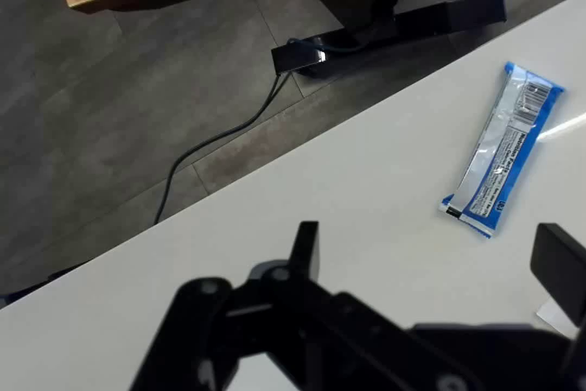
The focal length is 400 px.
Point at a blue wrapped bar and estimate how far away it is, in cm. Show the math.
Position in the image: (499, 152)
Endpoints: (464, 222), (536, 75)
Span in pixels = sqrt((536 - 464)^2 + (222 - 75)^2) = 164 px
Physical span: about 14.1 cm
Depth = focal length * physical span / span in pixels = 400 * 14.1 / 164 = 34.4 cm
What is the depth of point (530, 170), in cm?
35.4
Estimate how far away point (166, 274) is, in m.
0.467
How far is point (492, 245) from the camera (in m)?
0.368
